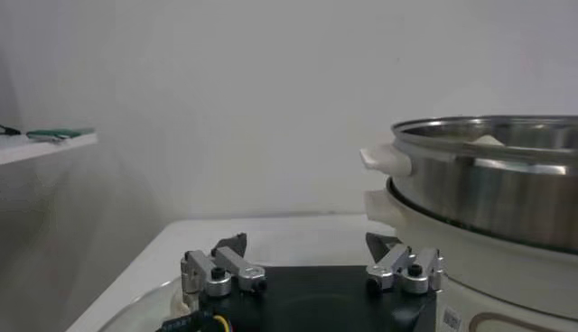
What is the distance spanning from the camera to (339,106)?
24.19 inches

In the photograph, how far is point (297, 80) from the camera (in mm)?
604

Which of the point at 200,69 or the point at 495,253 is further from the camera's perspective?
the point at 200,69

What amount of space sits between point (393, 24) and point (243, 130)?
1.191 ft

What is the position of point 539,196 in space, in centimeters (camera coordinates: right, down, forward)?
(17.8, 1.8, 21.0)

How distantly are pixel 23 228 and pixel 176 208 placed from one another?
0.369m

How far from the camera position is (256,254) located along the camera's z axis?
50.8 cm

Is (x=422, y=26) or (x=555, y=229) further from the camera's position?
(x=422, y=26)

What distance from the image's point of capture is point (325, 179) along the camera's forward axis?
25.60 inches

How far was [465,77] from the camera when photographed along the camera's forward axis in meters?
0.598

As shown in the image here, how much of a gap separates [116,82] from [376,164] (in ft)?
1.854

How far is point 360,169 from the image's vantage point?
644 mm

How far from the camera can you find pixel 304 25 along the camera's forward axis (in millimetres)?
579

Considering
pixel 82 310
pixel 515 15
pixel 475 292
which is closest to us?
pixel 475 292

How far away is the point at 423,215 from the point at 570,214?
0.100 metres

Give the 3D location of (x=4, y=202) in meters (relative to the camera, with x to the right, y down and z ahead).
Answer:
(-0.649, 0.072, 0.675)

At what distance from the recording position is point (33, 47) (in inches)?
23.47

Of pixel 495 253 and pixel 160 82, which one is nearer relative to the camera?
pixel 495 253

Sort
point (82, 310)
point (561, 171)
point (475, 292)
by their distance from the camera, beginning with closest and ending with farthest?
point (561, 171) → point (475, 292) → point (82, 310)

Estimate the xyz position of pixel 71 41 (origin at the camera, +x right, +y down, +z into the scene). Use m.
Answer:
(-0.436, -0.260, 0.592)

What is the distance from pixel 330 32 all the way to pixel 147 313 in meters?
0.561

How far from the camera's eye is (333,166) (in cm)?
64.4

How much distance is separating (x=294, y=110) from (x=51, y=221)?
618mm
